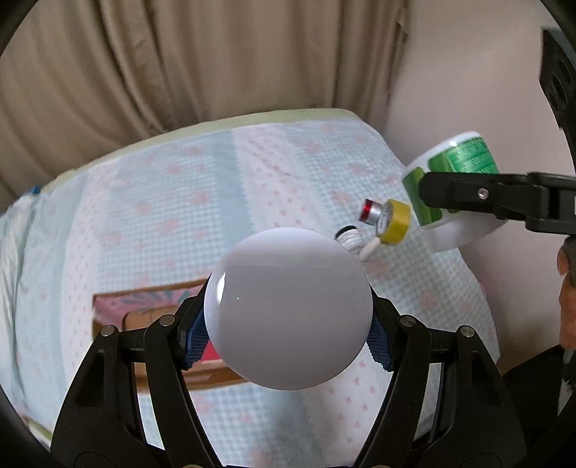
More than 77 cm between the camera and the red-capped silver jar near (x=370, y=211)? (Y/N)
N
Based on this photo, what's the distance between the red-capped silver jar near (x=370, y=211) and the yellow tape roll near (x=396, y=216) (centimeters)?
7.4
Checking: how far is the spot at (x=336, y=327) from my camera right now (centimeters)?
7.8
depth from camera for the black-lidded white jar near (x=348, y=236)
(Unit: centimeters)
43.8
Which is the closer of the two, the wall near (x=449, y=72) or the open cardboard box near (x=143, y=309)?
open cardboard box
